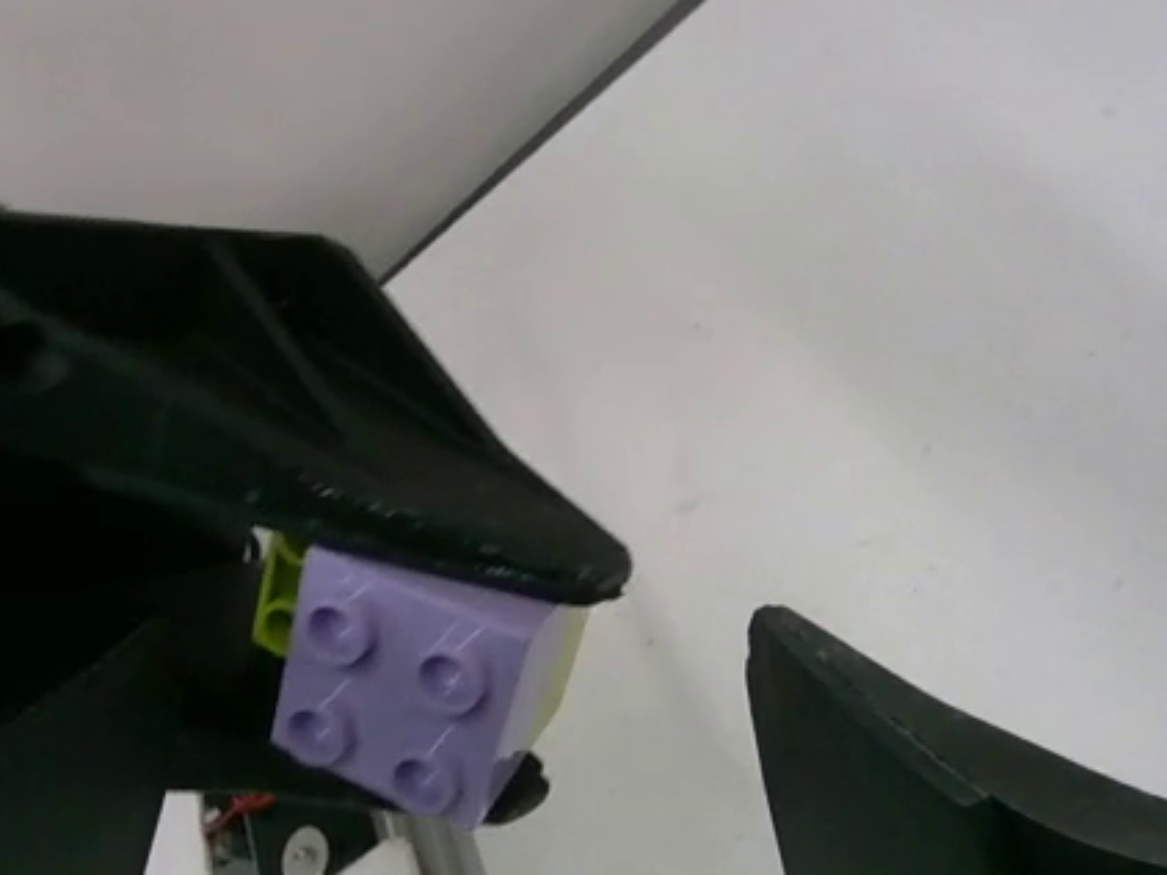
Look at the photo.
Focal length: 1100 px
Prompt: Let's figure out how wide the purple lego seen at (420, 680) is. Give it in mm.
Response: Best guess: 35 millimeters.

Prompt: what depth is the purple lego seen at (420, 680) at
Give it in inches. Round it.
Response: Estimated at 6 inches.

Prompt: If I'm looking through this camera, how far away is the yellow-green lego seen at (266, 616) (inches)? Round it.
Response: Depth: 7 inches.

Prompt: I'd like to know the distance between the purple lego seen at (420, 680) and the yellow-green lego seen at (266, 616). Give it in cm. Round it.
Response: Somewhere around 4 centimeters.

